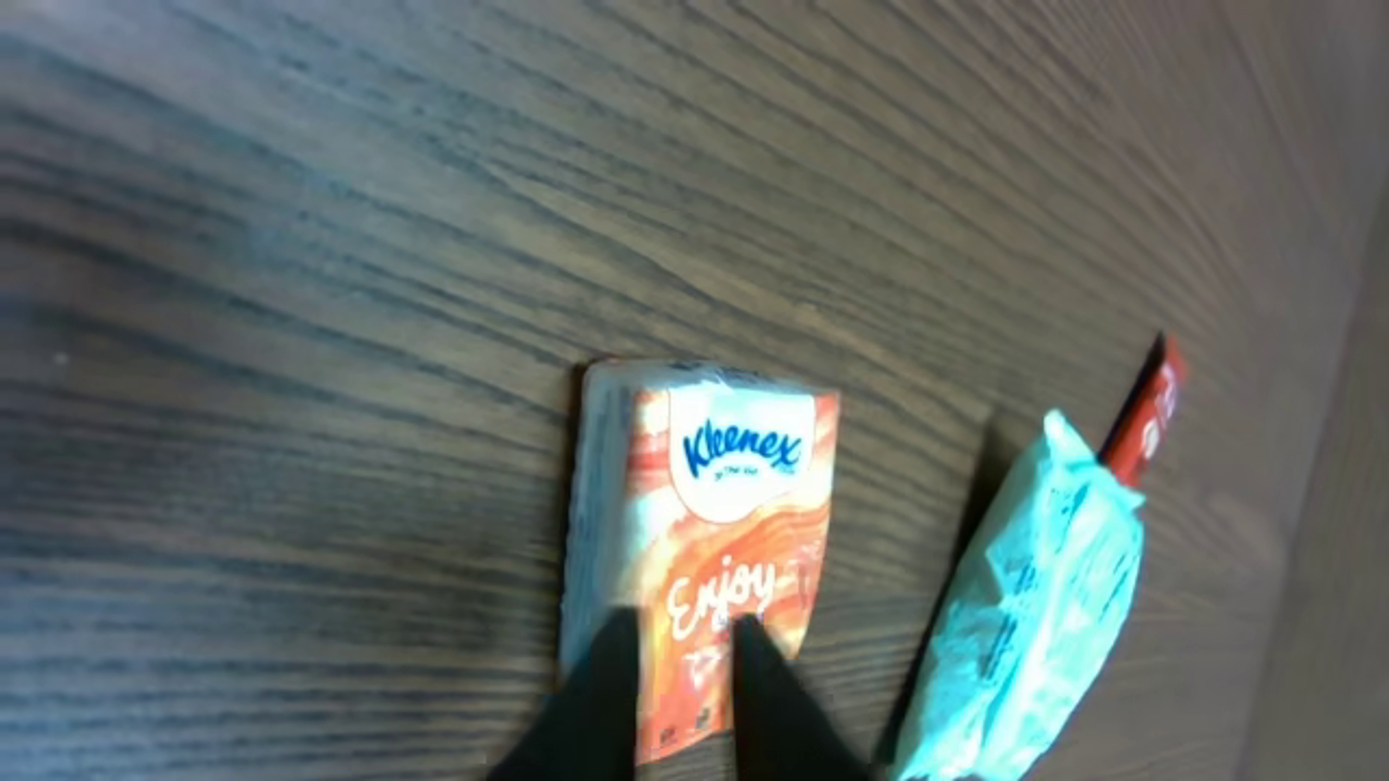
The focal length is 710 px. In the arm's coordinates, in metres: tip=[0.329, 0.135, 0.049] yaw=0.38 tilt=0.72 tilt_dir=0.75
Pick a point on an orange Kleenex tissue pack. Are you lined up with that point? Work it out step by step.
Orange Kleenex tissue pack: at (706, 489)
Going straight down, the gripper lands at: (510, 527)
Error right in the image ~ 0.024 m
Error up in the image ~ 0.011 m
Image right, in the arm's axes = (cos(yaw), sin(yaw)) = (cos(0.38), sin(0.38)) = (0.929, 0.371)
Image up, in the arm's axes = (-sin(yaw), cos(yaw)) = (-0.371, 0.929)
Move = error right * image right + error up * image up = 0.024 * (0.929, 0.371) + 0.011 * (-0.371, 0.929) = (0.018, 0.019) m
Target = tip + move = (0.329, 0.135) + (0.018, 0.019) = (0.347, 0.154) m
Length of the move = sqrt(0.018**2 + 0.019**2) = 0.026 m
Lined up (within 0.02 m)? 0.026 >= 0.02, so no
